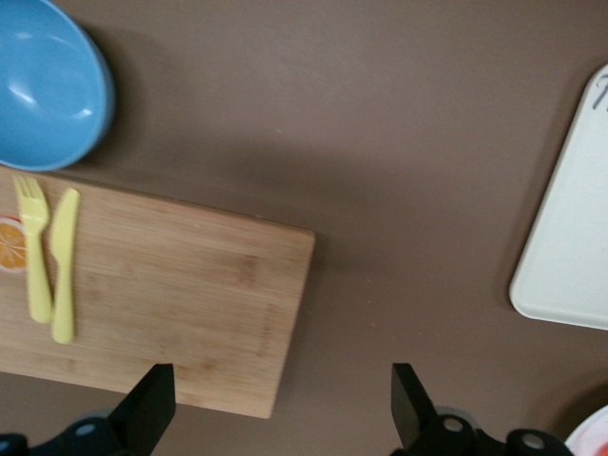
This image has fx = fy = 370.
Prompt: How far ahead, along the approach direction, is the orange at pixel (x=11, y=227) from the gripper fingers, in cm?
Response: about 19.6 cm

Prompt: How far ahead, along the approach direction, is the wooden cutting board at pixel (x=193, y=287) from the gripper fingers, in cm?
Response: about 21.6 cm

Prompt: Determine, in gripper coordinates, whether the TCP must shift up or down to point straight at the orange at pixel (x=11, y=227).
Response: up

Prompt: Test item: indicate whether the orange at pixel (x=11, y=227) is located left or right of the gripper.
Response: left

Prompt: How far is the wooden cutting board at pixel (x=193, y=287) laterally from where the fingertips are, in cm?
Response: left 10.8 cm

